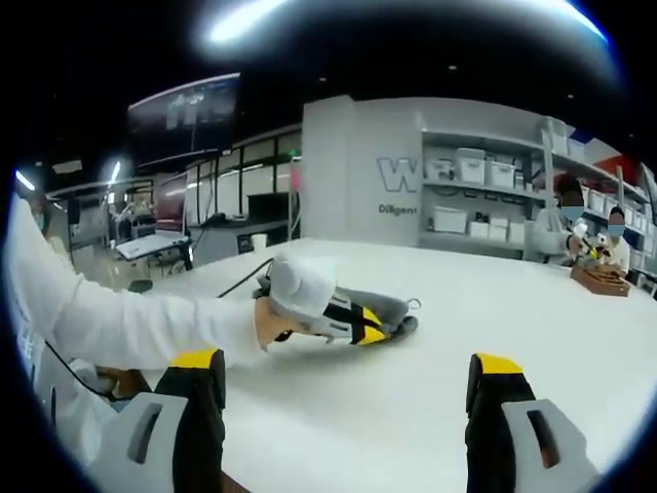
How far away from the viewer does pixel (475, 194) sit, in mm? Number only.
2289
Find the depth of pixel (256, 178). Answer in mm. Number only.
3984
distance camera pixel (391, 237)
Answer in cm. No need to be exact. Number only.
286
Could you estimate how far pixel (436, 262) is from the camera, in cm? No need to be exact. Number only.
88
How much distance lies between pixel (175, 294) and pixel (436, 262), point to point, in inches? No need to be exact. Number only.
39
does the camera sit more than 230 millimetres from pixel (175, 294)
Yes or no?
Yes
